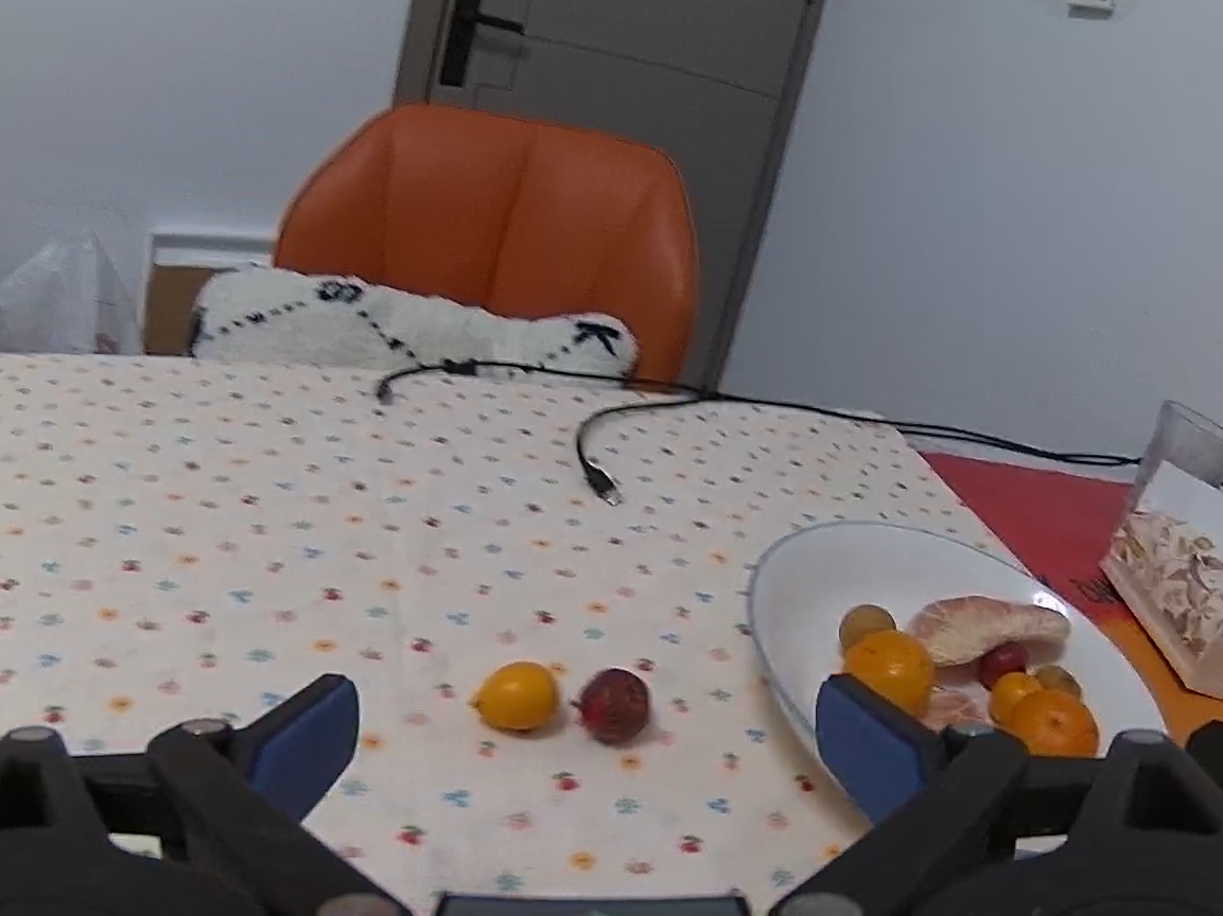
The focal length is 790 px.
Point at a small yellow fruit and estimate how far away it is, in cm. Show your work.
Location: (520, 696)
Opposite edges: (473, 696), (558, 696)
Size in pixels = 558 - 473 = 85 px
Physical size ≈ 2.9 cm
Distance from the camera = focal length * physical size / size in pixels = 790 * 2.9 / 85 = 27.0 cm
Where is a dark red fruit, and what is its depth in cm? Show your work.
Location: (613, 705)
Opposite edges: (589, 732), (641, 680)
Size in pixels = sqrt((641 - 589)^2 + (732 - 680)^2) = 74 px
Physical size ≈ 2.6 cm
Distance from the camera = focal length * physical size / size in pixels = 790 * 2.6 / 74 = 27.8 cm
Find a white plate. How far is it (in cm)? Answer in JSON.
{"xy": [814, 571], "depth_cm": 35.0}
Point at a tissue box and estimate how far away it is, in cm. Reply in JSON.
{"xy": [1221, 638], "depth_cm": 35.6}
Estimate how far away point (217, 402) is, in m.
0.430
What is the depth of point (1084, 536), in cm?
54.1
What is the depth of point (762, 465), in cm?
51.1
